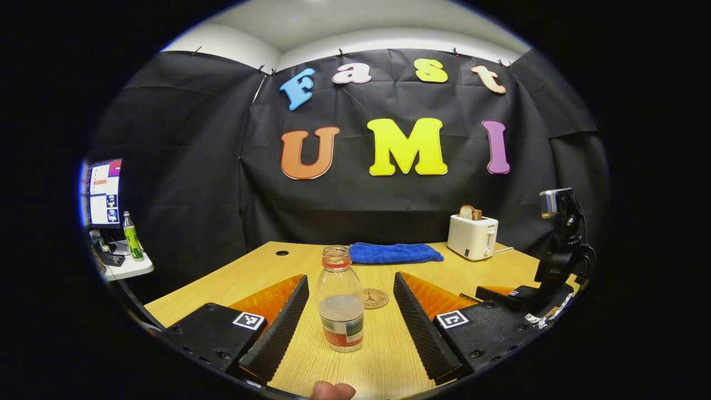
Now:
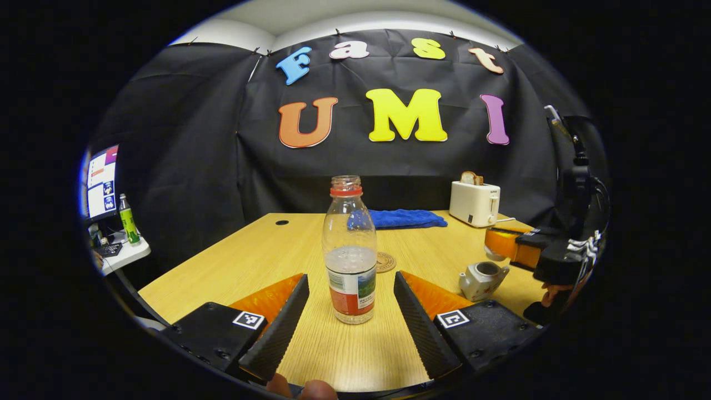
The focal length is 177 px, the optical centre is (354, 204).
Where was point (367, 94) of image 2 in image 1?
[369, 125]
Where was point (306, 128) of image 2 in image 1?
[308, 158]
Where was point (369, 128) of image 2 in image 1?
[370, 161]
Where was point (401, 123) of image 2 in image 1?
[402, 156]
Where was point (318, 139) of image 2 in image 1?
[319, 171]
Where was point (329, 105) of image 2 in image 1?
[331, 135]
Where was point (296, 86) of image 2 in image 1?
[299, 112]
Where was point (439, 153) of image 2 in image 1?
[439, 186]
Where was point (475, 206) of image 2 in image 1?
[472, 241]
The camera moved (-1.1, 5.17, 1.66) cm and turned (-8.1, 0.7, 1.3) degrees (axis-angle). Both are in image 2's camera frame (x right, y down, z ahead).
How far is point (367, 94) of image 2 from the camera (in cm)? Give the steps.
Same point in image 1: (369, 125)
Lens distortion: too large to triangulate
Estimated depth ≈ 65.7 cm
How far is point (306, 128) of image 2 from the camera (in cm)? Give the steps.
Same point in image 1: (308, 158)
Lens distortion: too large to triangulate
Estimated depth ≈ 71.8 cm
